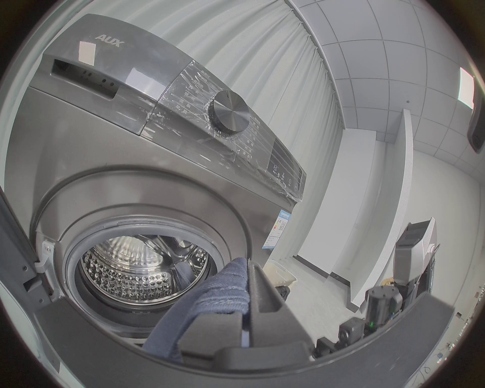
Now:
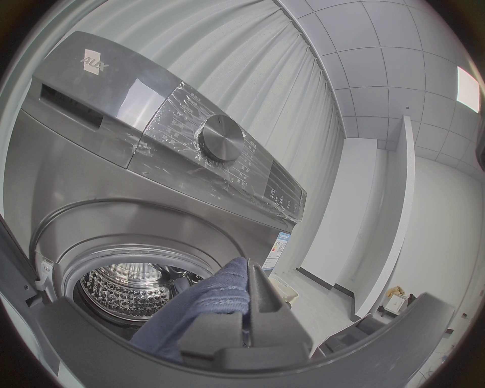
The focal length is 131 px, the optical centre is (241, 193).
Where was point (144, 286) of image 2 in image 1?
[146, 272]
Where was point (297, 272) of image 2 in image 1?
[294, 260]
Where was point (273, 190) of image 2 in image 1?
[275, 166]
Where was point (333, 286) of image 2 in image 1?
[329, 274]
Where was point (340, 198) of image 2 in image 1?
[337, 188]
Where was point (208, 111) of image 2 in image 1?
[216, 87]
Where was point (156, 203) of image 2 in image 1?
[166, 170]
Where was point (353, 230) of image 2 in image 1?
[349, 220]
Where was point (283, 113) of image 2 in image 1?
[282, 100]
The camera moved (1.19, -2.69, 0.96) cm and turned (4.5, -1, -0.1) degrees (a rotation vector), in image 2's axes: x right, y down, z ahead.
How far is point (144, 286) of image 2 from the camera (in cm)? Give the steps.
Match in image 1: (146, 272)
Lens distortion: too large to triangulate
Estimated depth ≈ 37.4 cm
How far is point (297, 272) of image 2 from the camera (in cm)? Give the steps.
Match in image 1: (294, 260)
Lens distortion: too large to triangulate
Estimated depth ≈ 192.5 cm
